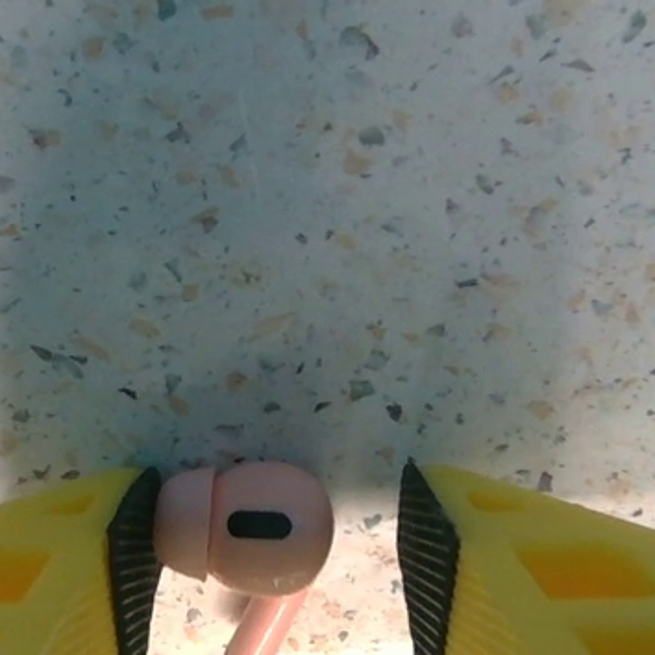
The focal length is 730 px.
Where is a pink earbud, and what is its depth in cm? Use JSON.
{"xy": [250, 526], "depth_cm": 8.5}
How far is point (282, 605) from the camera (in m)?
0.094
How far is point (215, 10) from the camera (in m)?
0.078
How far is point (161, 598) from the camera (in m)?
0.098
